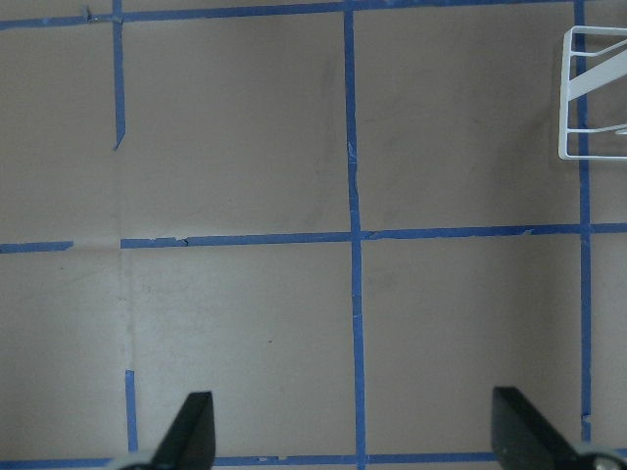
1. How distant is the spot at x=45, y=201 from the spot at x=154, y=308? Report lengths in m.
Approximately 0.164 metres.
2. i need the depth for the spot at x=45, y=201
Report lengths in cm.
Approximately 48.6 centimetres.
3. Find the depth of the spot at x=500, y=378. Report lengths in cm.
Approximately 47.9 centimetres.
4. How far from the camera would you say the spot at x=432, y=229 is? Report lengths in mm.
Approximately 475 millimetres.
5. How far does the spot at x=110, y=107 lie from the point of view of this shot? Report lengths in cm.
Approximately 48.0 centimetres.
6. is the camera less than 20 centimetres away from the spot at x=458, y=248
No.
